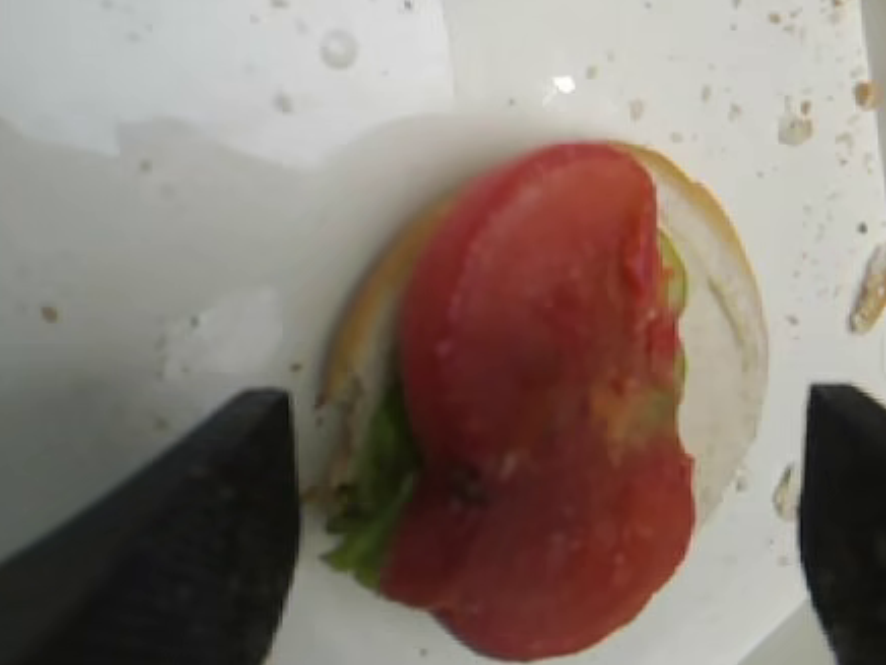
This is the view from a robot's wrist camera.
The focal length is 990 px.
Input: Would a 10 mm advance of the TCP along its approach vector fall short of the tomato slices at x=543, y=399? (yes/no)
Output: Yes.
Input: What side-to-side motion aligns the claw with the tomato slices at x=543, y=399?
Output: 1 mm left.
